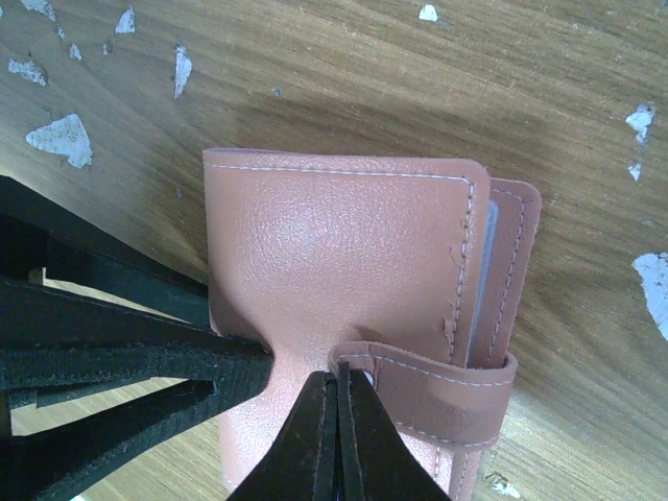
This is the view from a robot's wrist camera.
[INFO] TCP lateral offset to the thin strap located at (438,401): right 23 mm
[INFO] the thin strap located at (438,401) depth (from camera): 91 mm
